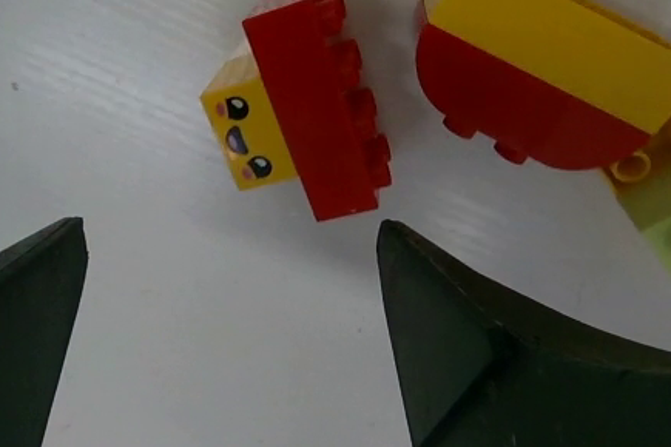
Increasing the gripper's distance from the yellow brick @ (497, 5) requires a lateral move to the left.
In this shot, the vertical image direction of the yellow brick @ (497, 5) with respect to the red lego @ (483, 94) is up.
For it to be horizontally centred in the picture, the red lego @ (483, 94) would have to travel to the left.
